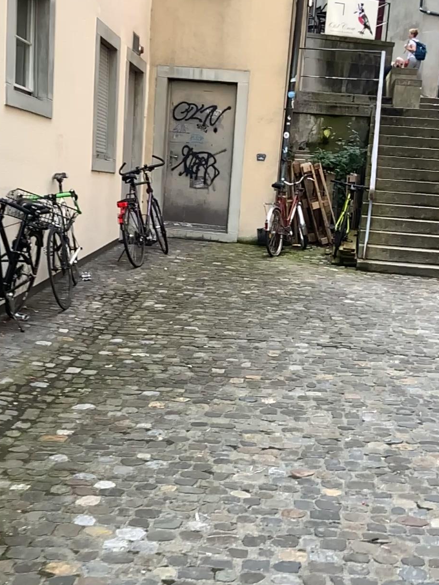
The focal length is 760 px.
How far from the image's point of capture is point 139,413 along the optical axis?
13.6ft

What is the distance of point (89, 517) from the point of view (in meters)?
3.02

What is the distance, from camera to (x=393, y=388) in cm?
471

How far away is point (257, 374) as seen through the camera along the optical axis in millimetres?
4912

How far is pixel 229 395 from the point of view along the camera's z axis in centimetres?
449

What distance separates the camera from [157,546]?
111 inches

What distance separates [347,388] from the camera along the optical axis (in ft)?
15.4

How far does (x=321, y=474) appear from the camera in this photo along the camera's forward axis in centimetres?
348

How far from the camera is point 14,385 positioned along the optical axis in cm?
446
